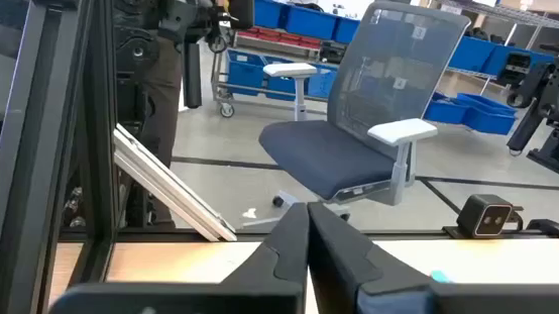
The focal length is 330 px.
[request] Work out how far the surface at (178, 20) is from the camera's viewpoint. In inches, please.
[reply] 15.5
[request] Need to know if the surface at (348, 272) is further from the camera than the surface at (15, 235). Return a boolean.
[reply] False
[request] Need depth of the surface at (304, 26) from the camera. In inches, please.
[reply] 93.8
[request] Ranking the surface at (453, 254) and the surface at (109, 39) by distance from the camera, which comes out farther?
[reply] surface at (453, 254)
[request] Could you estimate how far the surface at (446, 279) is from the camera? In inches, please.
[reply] 13.1
